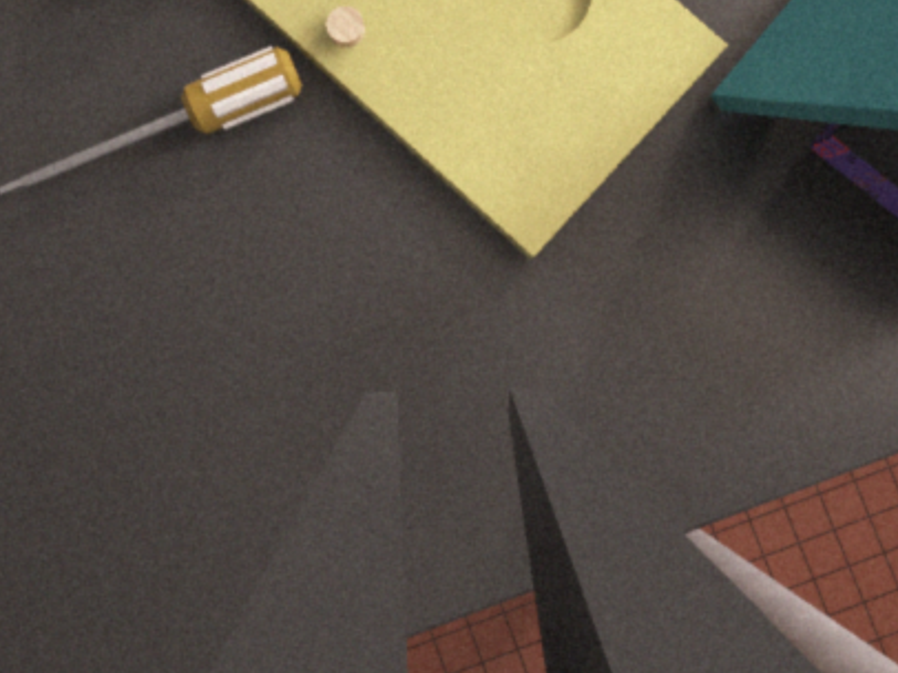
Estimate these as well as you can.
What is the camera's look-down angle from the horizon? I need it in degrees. 88
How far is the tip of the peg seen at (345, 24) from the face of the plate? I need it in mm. 7
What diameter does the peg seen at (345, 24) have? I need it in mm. 14
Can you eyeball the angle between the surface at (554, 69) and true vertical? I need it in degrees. 90
